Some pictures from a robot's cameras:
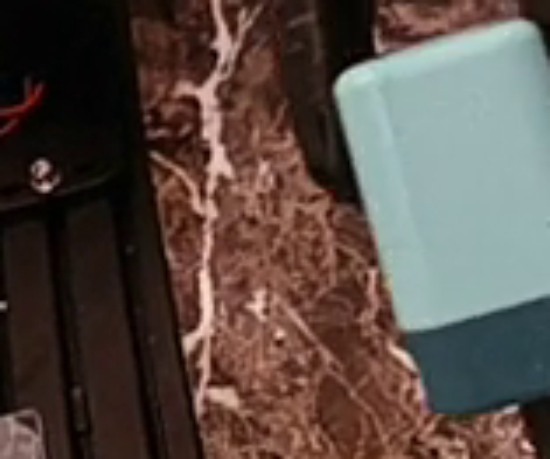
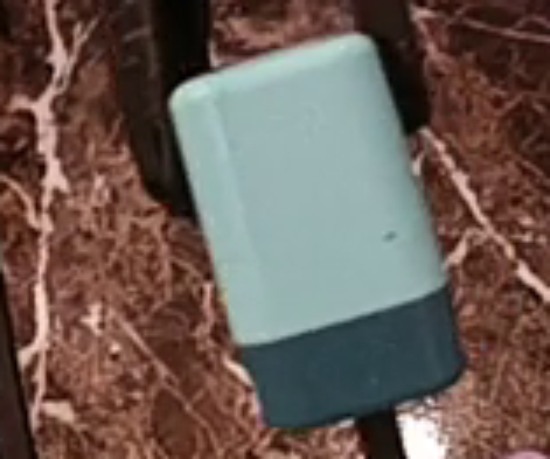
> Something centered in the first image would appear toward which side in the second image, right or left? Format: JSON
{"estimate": "left"}
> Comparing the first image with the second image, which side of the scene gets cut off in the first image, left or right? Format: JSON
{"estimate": "right"}
